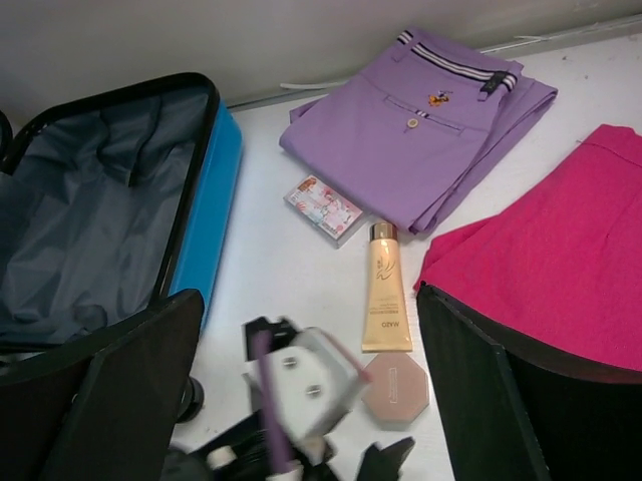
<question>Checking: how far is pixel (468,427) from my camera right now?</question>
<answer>9.9cm</answer>
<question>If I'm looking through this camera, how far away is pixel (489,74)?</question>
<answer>51.8cm</answer>
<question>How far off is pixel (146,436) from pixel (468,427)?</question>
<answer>8.3cm</answer>
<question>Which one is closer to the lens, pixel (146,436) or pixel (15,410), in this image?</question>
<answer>pixel (15,410)</answer>
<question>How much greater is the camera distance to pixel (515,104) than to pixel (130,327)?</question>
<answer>39.5cm</answer>
